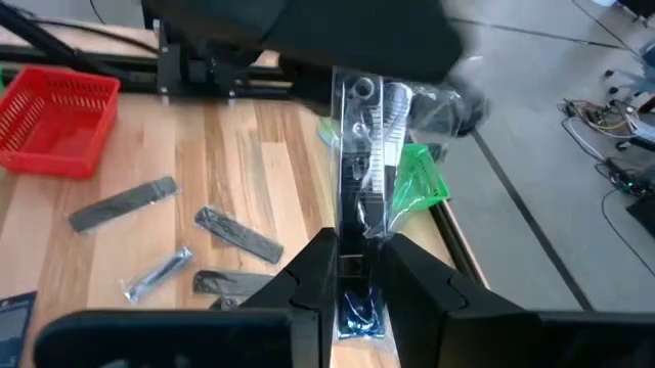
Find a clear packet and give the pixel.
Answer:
(360, 153)

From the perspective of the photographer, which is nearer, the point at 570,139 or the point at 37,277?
the point at 37,277

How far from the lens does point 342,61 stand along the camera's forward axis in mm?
70

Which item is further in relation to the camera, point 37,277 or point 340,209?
point 37,277

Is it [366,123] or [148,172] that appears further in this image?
[148,172]

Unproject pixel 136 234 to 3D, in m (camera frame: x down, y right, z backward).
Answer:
(0.061, -0.239, -0.413)

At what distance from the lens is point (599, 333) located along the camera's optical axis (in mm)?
35

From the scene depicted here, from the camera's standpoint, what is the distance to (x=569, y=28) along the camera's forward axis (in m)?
4.203

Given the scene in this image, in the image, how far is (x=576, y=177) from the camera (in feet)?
7.921

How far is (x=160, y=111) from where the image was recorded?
21.09 inches

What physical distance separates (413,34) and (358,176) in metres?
0.041

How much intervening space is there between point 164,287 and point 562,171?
278.4cm

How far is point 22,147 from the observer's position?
1.405 feet

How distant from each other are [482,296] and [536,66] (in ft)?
13.497

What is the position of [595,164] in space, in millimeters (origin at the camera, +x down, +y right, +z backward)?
(-170, 2098, -2586)

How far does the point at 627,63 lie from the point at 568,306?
371.0 centimetres

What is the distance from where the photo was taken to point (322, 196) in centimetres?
52.8

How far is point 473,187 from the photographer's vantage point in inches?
80.01
